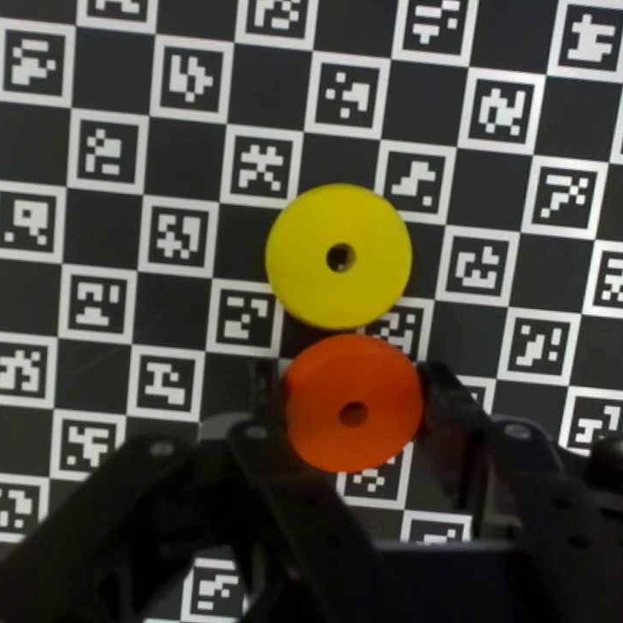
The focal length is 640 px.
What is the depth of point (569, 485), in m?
0.101
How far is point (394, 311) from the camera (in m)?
0.170
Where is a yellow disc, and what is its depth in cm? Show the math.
Pixel: (337, 240)
Endpoints: (338, 183), (338, 329)
Size in pixels = 329 - 183 = 146 px
Real size ≈ 3.6 cm
Depth = focal length · real size / size in pixels = 640 · 3.6 / 146 = 15.8 cm
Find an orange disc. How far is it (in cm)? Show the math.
Pixel: (353, 382)
Endpoints: (348, 335), (359, 470)
Size in pixels = √((359 - 348)² + (470 - 335)²) = 135 px
Real size ≈ 3.5 cm
Depth = focal length · real size / size in pixels = 640 · 3.5 / 135 = 16.6 cm
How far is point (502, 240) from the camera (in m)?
0.167
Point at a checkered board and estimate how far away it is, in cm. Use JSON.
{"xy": [526, 118], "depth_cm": 16.3}
